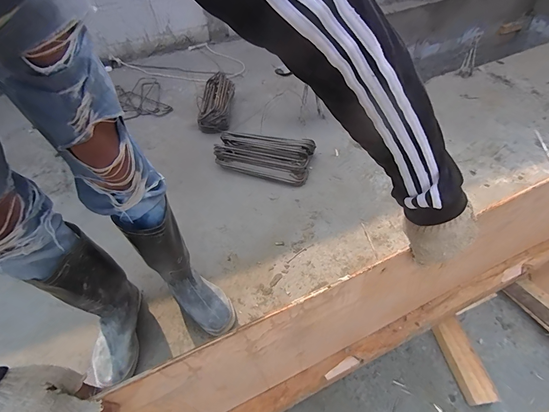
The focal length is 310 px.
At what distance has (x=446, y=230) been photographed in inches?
15.08

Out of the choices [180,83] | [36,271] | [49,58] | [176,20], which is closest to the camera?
[49,58]

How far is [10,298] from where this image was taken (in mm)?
1137

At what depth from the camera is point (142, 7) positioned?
2.093 metres

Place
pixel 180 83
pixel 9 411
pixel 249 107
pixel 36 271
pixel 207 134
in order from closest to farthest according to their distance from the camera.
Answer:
pixel 9 411, pixel 36 271, pixel 207 134, pixel 249 107, pixel 180 83

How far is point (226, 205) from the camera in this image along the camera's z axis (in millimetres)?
1138

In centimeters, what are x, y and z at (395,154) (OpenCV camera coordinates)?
(12.0, -5.1, 30.8)

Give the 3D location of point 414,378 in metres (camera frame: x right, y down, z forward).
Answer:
(0.323, 0.398, 0.718)

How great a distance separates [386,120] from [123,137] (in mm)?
432

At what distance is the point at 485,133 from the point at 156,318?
5.244 ft

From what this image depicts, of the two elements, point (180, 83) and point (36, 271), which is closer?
point (36, 271)

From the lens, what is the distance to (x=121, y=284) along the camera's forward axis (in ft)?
2.548

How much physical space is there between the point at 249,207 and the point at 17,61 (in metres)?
0.776

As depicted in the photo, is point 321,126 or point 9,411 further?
point 321,126

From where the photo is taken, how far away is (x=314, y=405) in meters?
0.688

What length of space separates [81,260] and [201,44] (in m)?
2.100

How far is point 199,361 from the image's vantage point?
15.83 inches

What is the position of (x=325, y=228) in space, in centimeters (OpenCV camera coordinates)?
(17.3, 7.4, 104.3)

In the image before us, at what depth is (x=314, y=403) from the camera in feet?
2.265

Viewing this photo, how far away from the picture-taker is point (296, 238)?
3.348 feet

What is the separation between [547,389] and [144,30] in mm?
2644

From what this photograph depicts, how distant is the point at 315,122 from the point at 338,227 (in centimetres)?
66.6

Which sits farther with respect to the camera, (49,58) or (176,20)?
(176,20)
